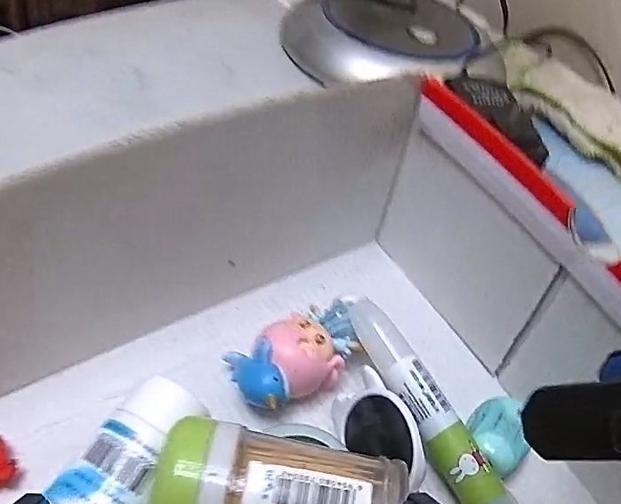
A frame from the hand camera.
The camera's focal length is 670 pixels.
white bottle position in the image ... x=111, y=492
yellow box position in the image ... No yellow box in this image.
